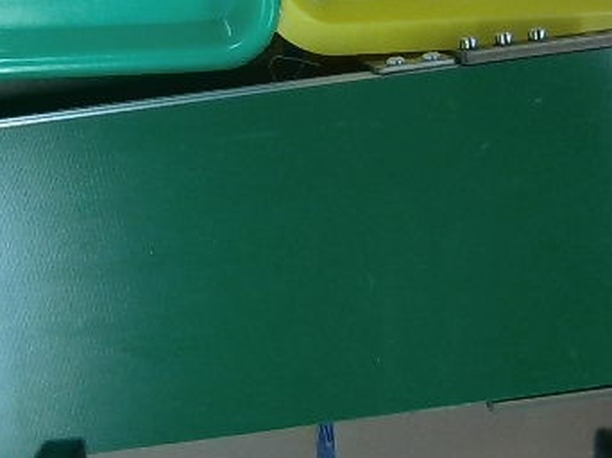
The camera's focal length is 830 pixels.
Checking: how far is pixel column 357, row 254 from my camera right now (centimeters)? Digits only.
35.9
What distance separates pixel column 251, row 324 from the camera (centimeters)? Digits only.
36.5
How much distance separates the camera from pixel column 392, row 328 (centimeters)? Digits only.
36.9
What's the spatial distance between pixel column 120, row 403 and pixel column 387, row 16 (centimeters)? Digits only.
21.0
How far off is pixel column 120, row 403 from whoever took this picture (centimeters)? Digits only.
37.1
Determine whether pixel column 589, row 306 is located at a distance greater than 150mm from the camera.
Yes
